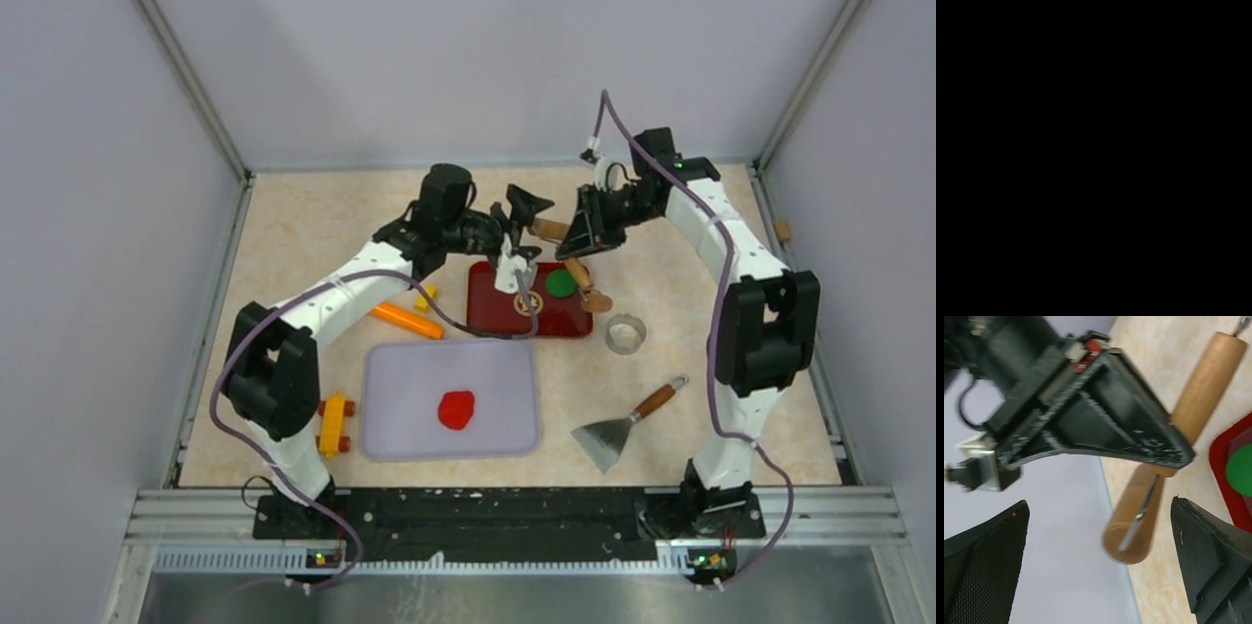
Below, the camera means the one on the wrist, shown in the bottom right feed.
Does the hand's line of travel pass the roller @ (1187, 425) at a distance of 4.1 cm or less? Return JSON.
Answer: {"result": false}
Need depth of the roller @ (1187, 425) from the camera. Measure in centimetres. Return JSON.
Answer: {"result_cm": 16.2}
